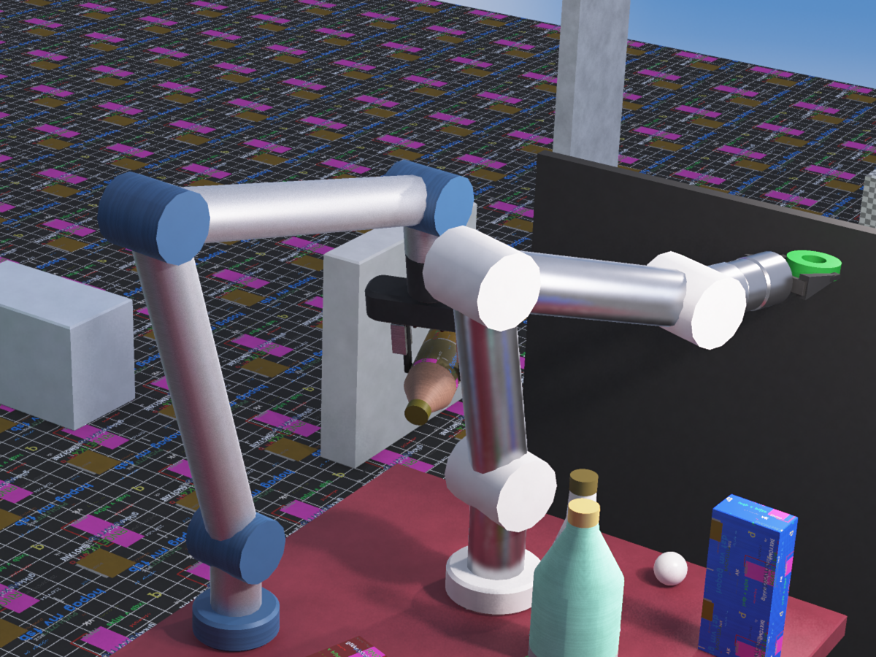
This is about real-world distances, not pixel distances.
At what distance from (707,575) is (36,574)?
5.933 ft

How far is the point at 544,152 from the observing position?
277.8 centimetres

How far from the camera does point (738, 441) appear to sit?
9.012 ft

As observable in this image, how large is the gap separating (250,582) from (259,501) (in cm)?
179.0

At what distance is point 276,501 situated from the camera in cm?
396.1

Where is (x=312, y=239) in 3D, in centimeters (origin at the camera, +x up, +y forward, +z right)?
(23.5, 526.9, -33.2)

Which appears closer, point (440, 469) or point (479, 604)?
point (479, 604)

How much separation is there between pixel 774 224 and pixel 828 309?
0.433 ft

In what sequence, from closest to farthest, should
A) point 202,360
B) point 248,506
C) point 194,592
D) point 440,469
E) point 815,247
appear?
point 202,360, point 248,506, point 815,247, point 194,592, point 440,469

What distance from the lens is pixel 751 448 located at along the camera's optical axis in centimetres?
273.9

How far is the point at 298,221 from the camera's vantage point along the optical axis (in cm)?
207.8

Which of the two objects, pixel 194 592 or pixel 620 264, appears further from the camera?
pixel 194 592

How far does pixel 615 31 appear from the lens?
16.096 feet

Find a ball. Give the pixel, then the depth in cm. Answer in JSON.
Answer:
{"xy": [670, 569], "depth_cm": 235.1}

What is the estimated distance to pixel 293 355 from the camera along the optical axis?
4.600 metres

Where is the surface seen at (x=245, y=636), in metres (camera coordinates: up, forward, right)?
(-0.340, 2.199, -0.213)

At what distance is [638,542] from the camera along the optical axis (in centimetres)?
289.7

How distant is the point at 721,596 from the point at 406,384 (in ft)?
1.531
